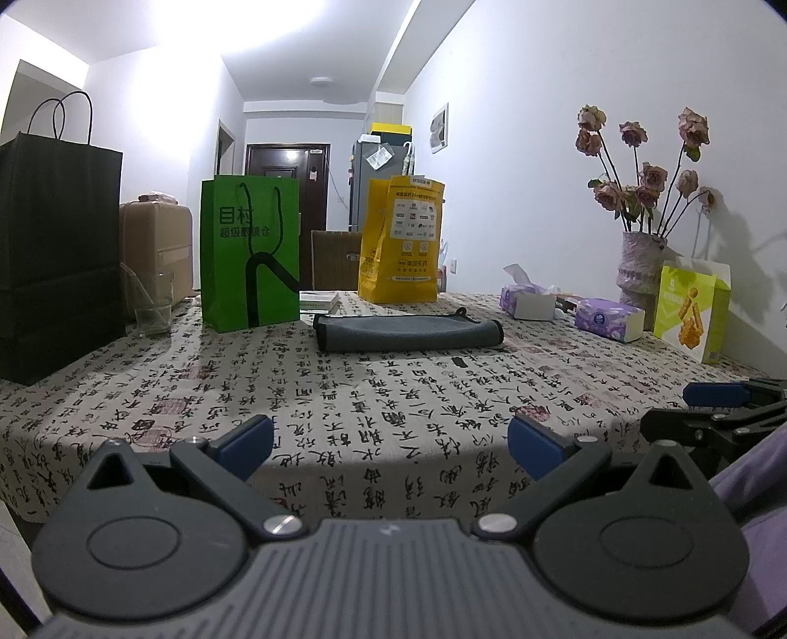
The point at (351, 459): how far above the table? 0.0 cm
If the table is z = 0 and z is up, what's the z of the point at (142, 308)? 4.7 cm
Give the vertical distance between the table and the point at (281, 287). 6.6 cm
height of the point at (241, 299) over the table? 5.2 cm
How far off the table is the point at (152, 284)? 8.7 cm
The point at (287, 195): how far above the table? 23.7 cm
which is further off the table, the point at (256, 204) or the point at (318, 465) The point at (256, 204)
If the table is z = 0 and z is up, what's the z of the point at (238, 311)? 3.1 cm
